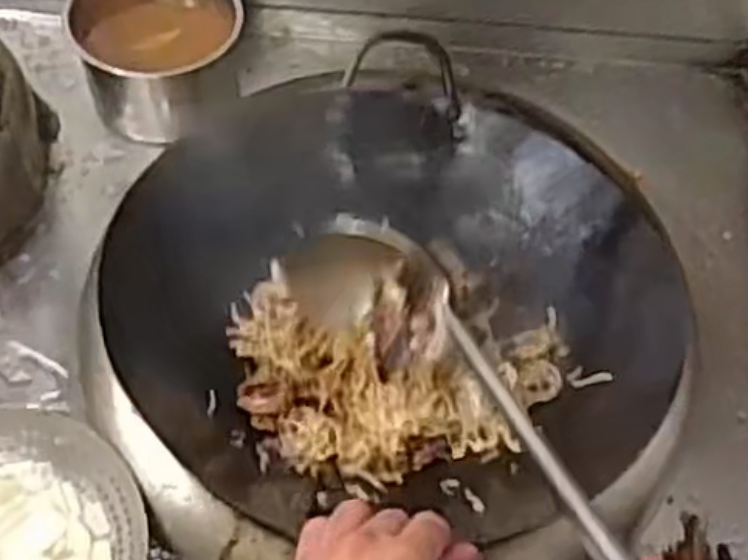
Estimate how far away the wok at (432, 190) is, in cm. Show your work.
Opposite edges: (94, 307), (691, 307)
Physical size ~ 47.0 cm
Apparent size = 691 - 94 = 597 px
Focal length ~ 1070 px
Depth = focal length * physical size / apparent size = 1070 * 47.0 / 597 = 84.2 cm
